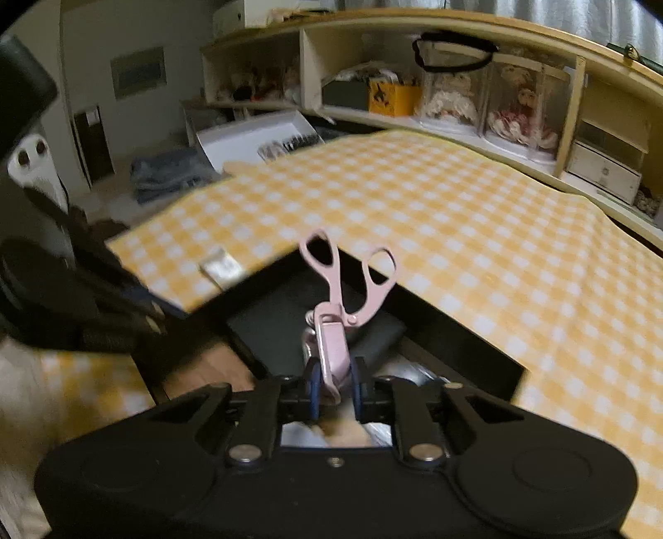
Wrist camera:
farther from camera (the pink eyelash curler at (x=332, y=328) vs pixel (x=487, y=294))	pixel (x=487, y=294)
pixel (x=187, y=369) camera distance (m)	0.21
straight-line distance the pink eyelash curler at (x=332, y=328) to pixel (x=187, y=369) (m)	0.14
pixel (x=351, y=236) depth from viewpoint (m)	0.35
